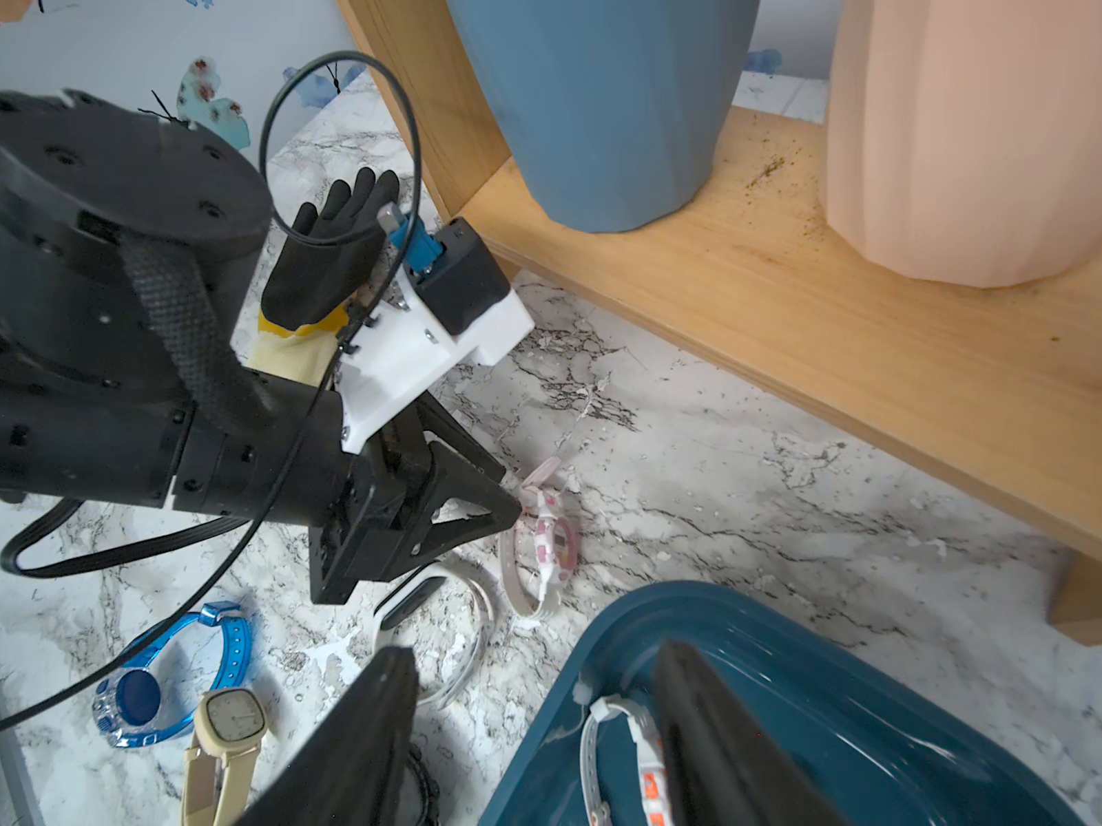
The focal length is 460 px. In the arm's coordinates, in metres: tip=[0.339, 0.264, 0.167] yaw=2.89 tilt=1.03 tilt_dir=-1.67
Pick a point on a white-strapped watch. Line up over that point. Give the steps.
White-strapped watch: pixel (599, 713)
Where the gripper would land: (583, 692)
Gap right in the picture ≈ 0.004 m
Gap up in the picture ≈ -0.006 m
Picture right, in the arm's axes = (cos(yaw), sin(yaw)) = (cos(2.89), sin(2.89)) = (-0.969, 0.249)
Picture up, in the arm's axes = (-sin(yaw), cos(yaw)) = (-0.249, -0.969)
Move = gap right × picture right + gap up × picture up = 0.004 × (-0.969, 0.249) + (-0.006) × (-0.249, -0.969) = (-0.002, 0.007) m
New position = tip + move = (0.339, 0.264) + (-0.002, 0.007) = (0.337, 0.271) m
Distance to move = √((-0.002)² + 0.007²) = 0.007 m
Lined up already (within 0.02 m)? 0.007 < 0.02, so yes
